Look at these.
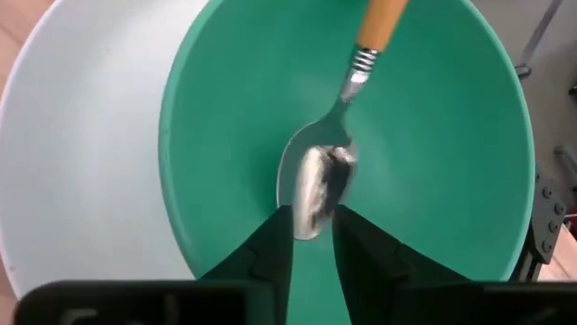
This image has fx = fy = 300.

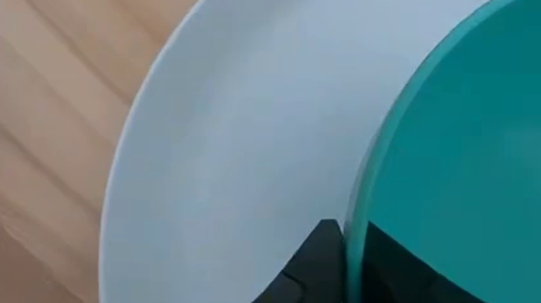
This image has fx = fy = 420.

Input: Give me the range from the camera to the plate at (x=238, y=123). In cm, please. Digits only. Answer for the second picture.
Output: 16.0
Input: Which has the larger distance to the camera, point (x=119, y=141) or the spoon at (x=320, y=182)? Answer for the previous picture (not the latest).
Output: point (x=119, y=141)
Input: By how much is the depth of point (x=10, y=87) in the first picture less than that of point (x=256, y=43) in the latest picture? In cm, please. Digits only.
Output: 4.4
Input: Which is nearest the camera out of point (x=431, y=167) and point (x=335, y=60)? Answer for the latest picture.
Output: point (x=431, y=167)
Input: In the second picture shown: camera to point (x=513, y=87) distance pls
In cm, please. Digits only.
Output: 12.3
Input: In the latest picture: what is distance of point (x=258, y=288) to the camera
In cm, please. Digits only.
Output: 15.8
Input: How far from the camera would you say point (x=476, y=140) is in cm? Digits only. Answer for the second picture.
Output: 12.8
